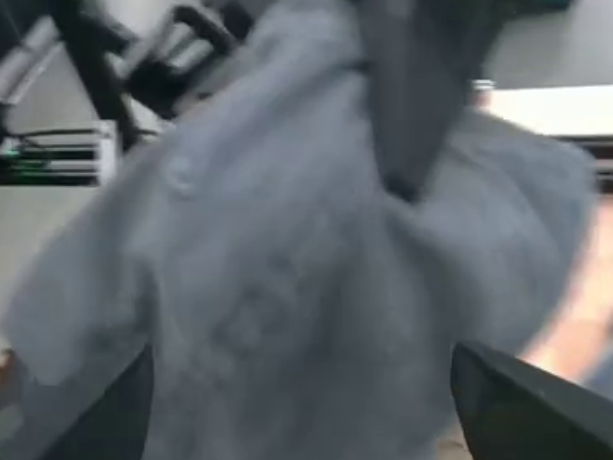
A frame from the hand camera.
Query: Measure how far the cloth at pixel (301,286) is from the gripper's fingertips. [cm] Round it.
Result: The fingertips are 2 centimetres from the cloth at pixel (301,286).
